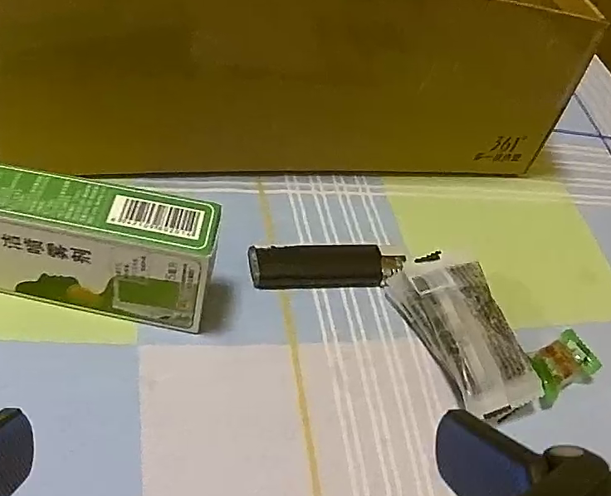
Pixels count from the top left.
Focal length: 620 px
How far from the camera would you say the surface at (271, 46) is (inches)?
11.0

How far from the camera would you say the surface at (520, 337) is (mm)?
317

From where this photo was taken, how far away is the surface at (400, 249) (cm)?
34.1

